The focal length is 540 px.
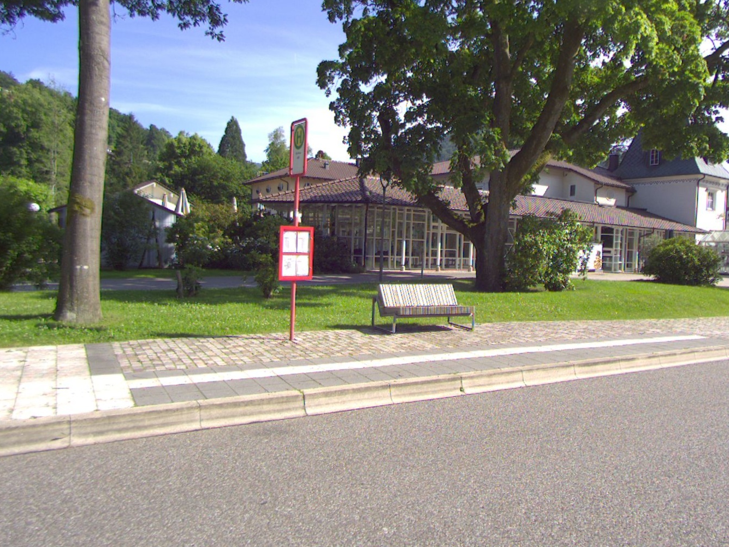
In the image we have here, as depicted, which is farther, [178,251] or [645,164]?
[645,164]

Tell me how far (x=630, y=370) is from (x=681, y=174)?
44553 millimetres

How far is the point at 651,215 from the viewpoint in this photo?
141 feet

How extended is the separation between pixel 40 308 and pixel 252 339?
3913 millimetres

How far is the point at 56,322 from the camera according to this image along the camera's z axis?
789 cm

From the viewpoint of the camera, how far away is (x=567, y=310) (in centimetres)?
1289

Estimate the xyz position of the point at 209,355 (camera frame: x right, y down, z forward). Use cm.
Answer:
(-188, 96, 663)

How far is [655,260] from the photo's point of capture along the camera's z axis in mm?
22117

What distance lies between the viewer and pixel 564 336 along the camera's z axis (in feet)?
30.0

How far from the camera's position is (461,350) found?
749 cm

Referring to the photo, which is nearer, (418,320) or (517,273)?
(418,320)

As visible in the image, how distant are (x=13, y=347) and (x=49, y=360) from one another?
2.98 ft

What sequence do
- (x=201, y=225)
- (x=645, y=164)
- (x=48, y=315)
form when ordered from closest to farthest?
(x=48, y=315), (x=201, y=225), (x=645, y=164)

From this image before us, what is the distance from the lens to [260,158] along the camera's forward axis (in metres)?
76.1

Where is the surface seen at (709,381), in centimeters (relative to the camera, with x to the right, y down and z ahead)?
(457, 137, 699)

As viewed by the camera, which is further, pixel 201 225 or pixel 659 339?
pixel 201 225

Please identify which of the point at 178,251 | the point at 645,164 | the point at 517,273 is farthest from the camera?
the point at 645,164

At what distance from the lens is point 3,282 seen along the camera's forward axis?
12539 mm

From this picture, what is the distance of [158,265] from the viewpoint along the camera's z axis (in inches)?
932

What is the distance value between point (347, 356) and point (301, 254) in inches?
69.8

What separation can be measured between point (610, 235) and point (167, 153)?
5854 centimetres

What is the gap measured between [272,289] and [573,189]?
3746 cm

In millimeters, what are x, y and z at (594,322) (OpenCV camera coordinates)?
(4707, 970, 10860)
